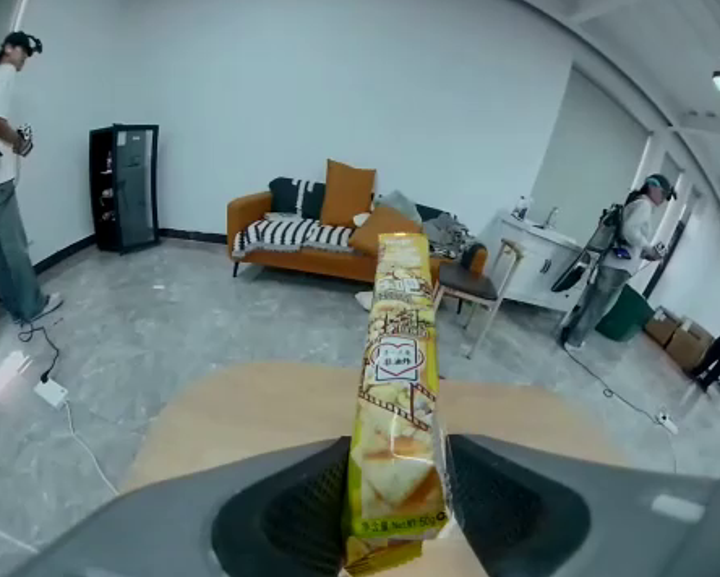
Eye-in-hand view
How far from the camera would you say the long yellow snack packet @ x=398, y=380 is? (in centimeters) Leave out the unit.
9.8
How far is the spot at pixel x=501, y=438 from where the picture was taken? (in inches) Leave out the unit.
15.2
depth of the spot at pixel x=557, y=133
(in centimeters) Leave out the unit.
163.8
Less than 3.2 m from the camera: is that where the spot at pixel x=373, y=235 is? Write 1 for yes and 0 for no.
1
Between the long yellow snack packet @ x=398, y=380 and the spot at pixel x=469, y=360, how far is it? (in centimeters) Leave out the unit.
140.5
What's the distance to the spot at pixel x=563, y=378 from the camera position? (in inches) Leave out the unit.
48.5
